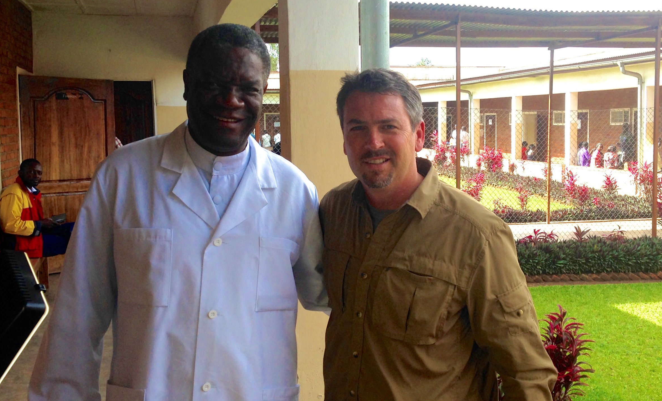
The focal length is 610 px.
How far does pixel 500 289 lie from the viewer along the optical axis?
5.45 ft

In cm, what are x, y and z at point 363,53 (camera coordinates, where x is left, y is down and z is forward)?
(-13, -60, 251)

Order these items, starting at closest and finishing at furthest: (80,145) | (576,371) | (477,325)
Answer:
(477,325), (576,371), (80,145)

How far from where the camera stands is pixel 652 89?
51.6 feet

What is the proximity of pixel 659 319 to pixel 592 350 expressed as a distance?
1.56 m

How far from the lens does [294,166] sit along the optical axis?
6.46 feet

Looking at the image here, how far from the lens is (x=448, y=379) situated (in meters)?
1.71

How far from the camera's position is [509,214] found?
12.0 metres

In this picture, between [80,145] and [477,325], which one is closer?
[477,325]

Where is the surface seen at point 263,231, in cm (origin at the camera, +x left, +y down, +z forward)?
(19, 9, 175)

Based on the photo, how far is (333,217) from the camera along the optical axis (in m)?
1.99

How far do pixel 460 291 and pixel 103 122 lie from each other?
726 cm

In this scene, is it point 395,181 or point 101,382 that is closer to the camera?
point 395,181

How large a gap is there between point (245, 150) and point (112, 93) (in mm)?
6816

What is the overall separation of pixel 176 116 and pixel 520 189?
7286 mm

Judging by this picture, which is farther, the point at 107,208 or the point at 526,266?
the point at 526,266

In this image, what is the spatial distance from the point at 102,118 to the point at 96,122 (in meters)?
0.09

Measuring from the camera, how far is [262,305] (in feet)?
5.57

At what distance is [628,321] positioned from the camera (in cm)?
634

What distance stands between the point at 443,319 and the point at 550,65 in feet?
33.6

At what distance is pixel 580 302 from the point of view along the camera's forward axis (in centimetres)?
708

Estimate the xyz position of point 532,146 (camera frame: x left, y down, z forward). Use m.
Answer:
(-7.45, -2.00, 22.59)

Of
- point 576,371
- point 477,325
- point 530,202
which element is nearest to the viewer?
point 477,325
